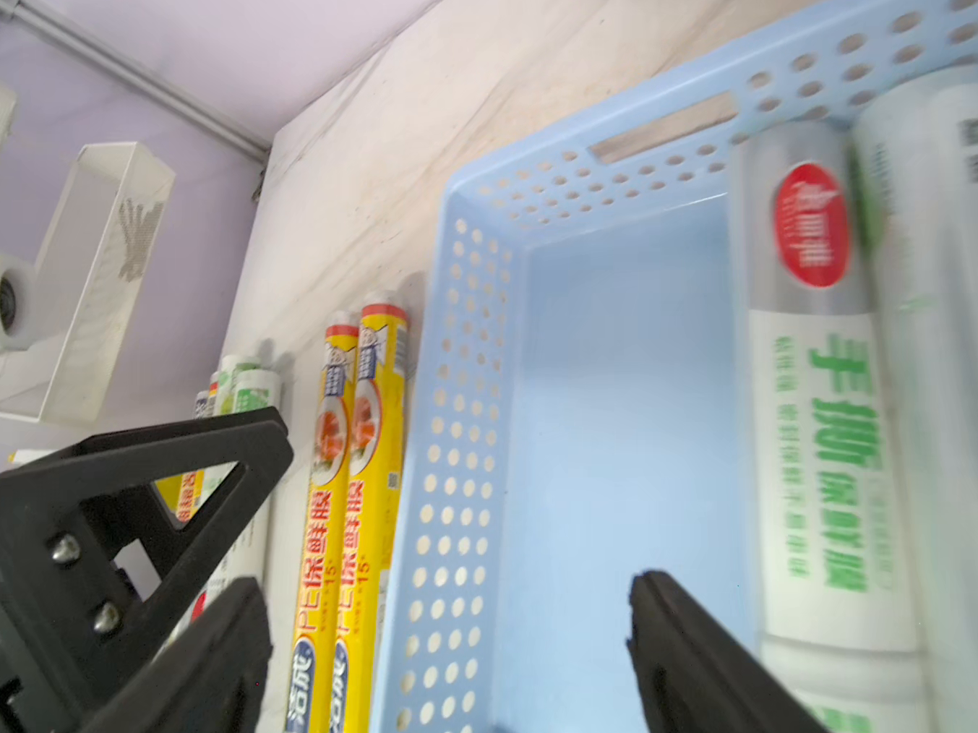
**Considering only the yellow rolls located at (377, 486) and the white rolls located at (809, 424), is the yellow rolls located at (377, 486) in the background or the foreground?**
The background

**Reading the objects left to right like words in a sentence, does the white rolls located at (809, 424) come after or before the yellow rolls located at (377, 486)?**
After

**Which direction, left or right in the image, do you nudge the yellow rolls located at (377, 486) to move it farther from the white rolls located at (809, 424)?**
Left

